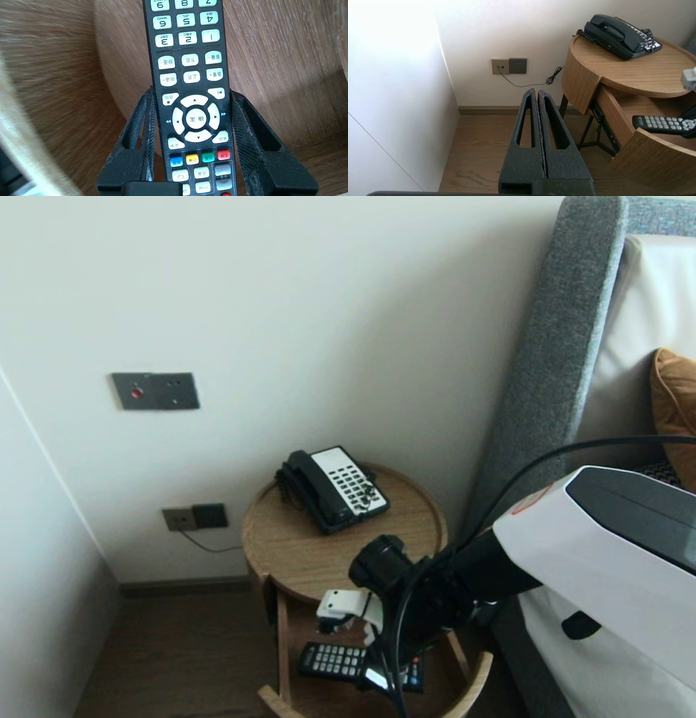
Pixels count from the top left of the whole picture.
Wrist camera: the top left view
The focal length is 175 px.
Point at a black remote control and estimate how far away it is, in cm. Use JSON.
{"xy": [190, 81], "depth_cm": 10.7}
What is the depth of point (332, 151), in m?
0.183
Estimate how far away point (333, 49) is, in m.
0.169
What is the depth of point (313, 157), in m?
0.188
